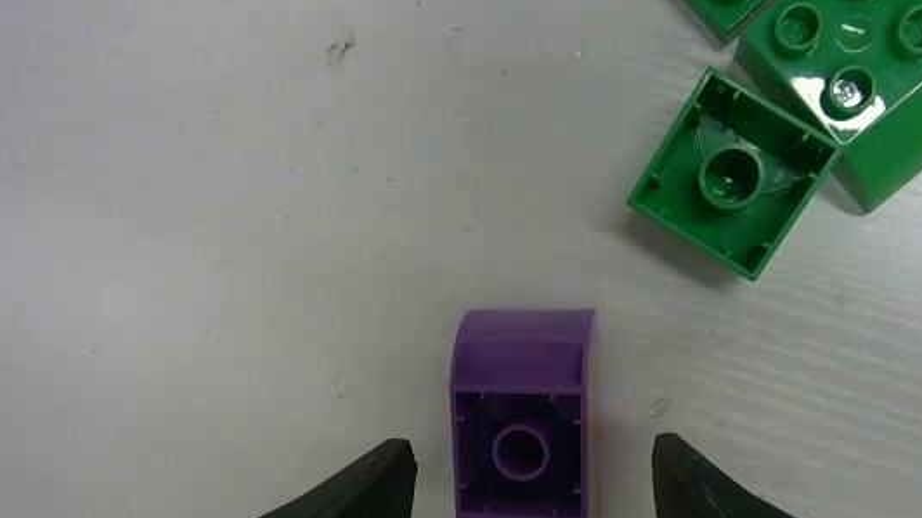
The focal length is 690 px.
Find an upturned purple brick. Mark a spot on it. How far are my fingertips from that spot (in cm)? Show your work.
Where the fingertips would meet: pixel (532, 450), depth ≈ 14.9 cm
Upturned purple brick: pixel (522, 432), depth ≈ 15.9 cm
Forward = object depth − fingertip depth = 15.9 − 14.9 = 1.0 cm
Right of the fingertips ≈ -0.3 cm
Down from the fingertips ≈ -0.3 cm
Total distance = √(forward² + right² + down²) = √(1.0² + (-0.3)² + (-0.3)²) = 1.1 cm
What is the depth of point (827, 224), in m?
0.157
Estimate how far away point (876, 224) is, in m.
0.155
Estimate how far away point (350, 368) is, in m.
0.184
